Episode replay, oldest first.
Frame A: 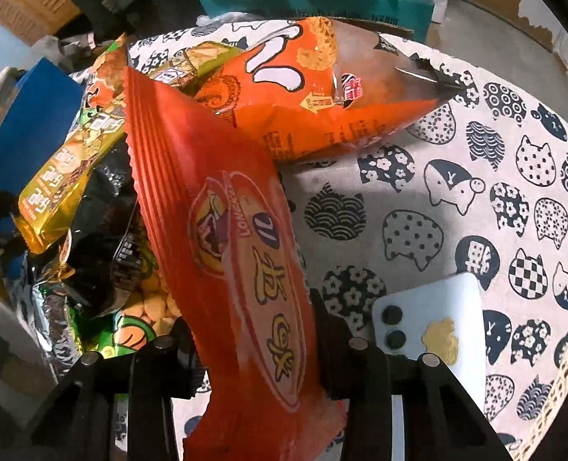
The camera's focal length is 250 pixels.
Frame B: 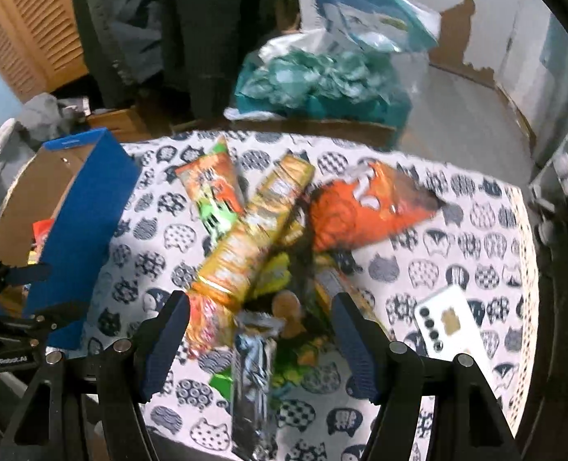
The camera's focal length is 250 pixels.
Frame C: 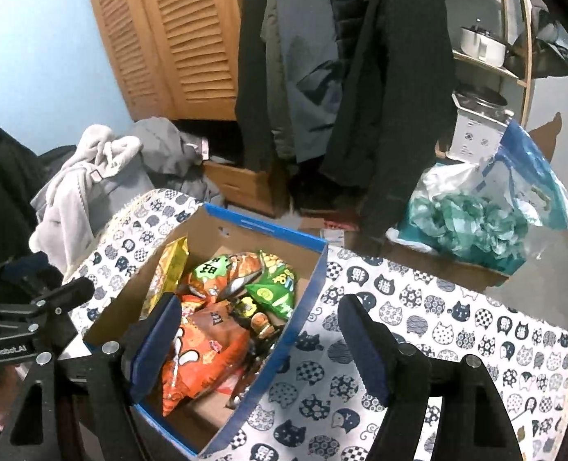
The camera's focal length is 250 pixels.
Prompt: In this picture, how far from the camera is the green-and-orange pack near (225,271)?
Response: 36.5 centimetres.

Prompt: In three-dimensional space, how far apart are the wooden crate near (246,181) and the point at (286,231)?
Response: 63.7 centimetres.

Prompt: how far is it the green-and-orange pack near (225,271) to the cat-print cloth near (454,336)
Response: 39.1 centimetres.

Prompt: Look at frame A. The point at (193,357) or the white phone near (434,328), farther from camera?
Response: The white phone near (434,328).

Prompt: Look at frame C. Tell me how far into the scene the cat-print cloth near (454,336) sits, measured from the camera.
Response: 31.9 centimetres.

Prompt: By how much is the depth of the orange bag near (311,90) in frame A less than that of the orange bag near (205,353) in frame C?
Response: 13.8 centimetres.

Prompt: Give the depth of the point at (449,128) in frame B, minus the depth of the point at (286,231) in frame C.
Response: 53.2 centimetres.

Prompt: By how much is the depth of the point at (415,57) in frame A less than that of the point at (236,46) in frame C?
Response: 40.5 centimetres.

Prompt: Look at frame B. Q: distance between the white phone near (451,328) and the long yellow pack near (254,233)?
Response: 25.0 centimetres.

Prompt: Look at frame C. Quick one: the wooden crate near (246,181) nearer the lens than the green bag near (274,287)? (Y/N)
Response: N.

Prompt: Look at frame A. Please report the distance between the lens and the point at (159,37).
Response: 21.8 centimetres.

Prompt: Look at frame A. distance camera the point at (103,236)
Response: 9.5 centimetres.

